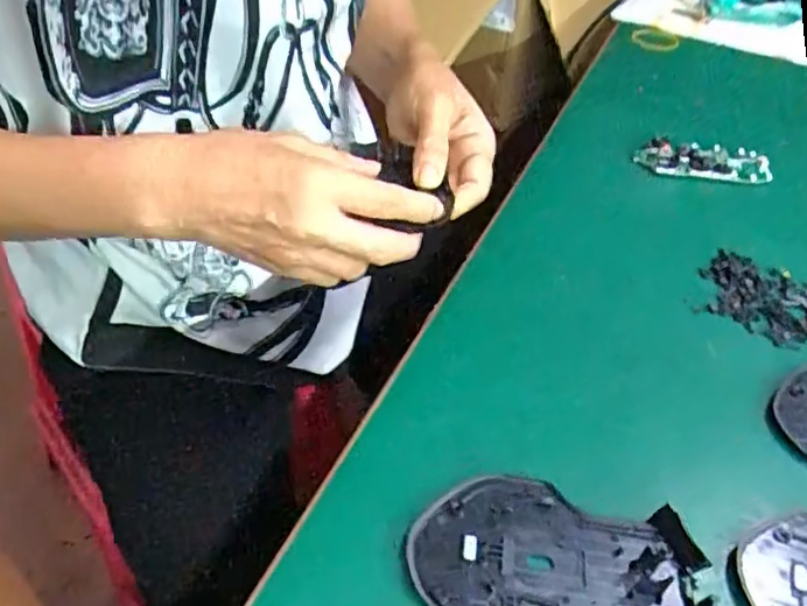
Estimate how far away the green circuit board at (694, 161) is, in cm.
50.9
